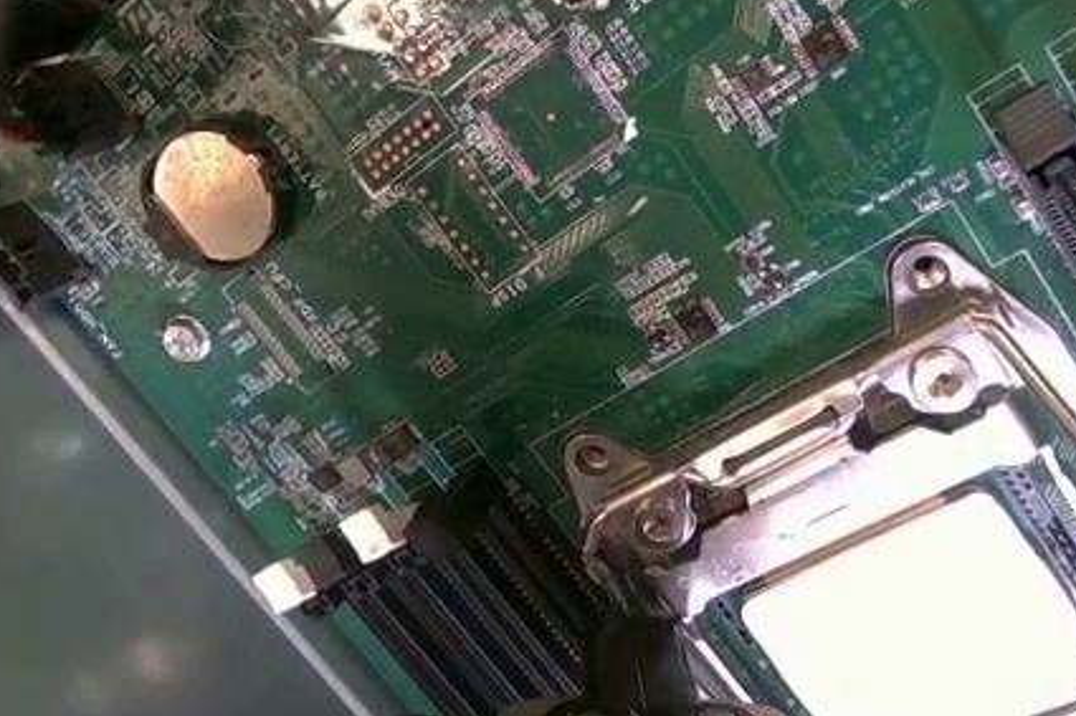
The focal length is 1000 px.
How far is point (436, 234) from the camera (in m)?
0.147
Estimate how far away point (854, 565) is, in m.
0.143
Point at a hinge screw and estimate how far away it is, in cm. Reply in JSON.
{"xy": [654, 522], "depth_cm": 15.1}
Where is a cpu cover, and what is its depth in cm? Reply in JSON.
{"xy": [829, 469], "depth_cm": 14.0}
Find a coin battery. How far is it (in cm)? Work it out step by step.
Pixel: (213, 196)
Endpoints: (172, 139), (264, 247)
Size in the image = √((264 - 172)² + (247 - 139)²) = 142 px
True size ≈ 2.0 cm
Depth = focal length × true size / size in the image = 1000 × 2.0 / 142 = 14.1 cm
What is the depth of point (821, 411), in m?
0.137
